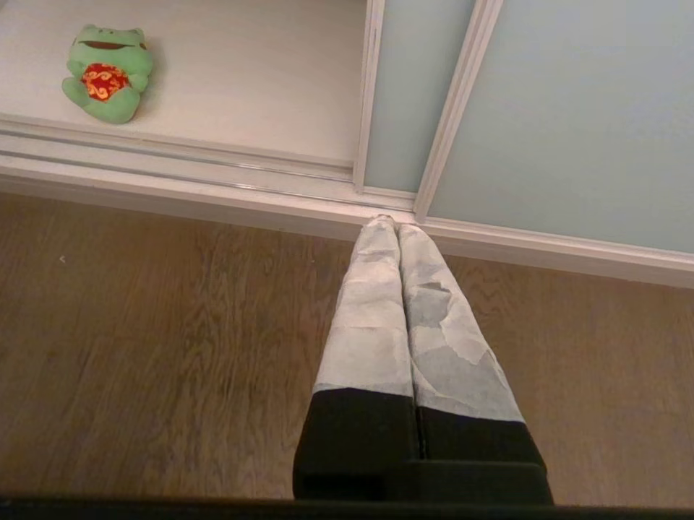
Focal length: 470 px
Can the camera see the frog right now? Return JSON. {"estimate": true}
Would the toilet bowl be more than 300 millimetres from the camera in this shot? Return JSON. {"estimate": null}
